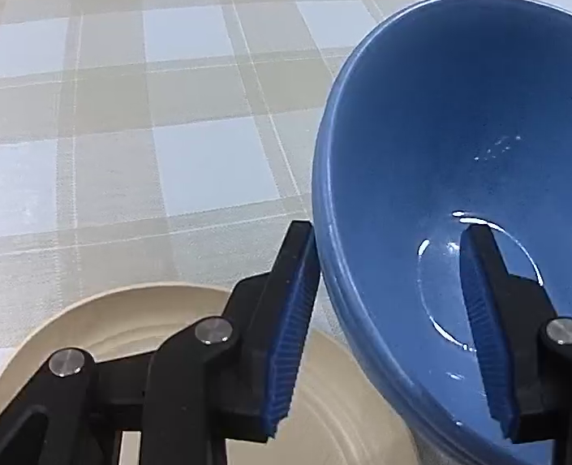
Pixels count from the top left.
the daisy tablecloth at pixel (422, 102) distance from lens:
no daisy tablecloth in view
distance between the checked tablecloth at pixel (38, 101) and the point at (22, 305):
21.8cm
